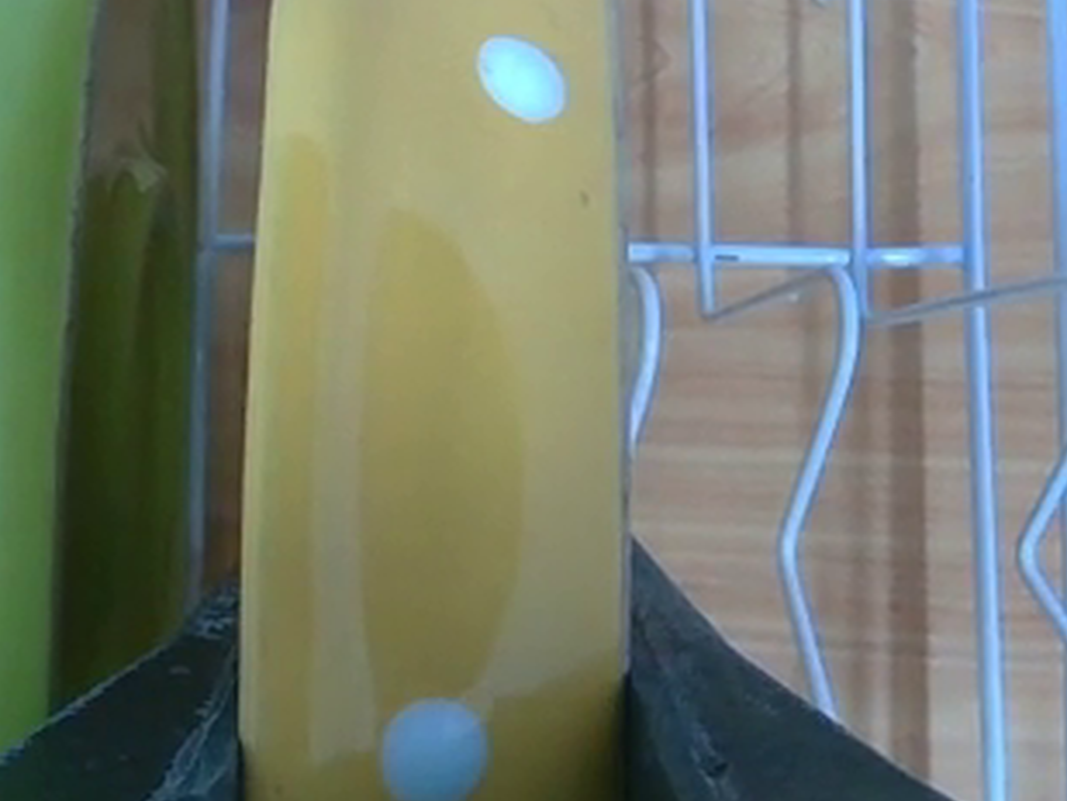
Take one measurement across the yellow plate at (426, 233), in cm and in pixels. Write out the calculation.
Real size ≈ 2.5 cm
Opposite edges: (246, 431), (619, 431)
Apparent size = 619 − 246 = 373 px
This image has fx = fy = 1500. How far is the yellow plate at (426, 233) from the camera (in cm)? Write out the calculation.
Depth = focal length × real size / apparent size = 1500 × 2.5 / 373 = 10.1 cm
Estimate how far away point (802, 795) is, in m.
0.082
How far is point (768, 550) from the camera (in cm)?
29.0
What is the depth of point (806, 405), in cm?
29.3
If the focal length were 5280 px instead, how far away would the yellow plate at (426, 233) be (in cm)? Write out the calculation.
Depth = focal length × real size / apparent size = 5280 × 2.5 / 373 = 35.4 cm
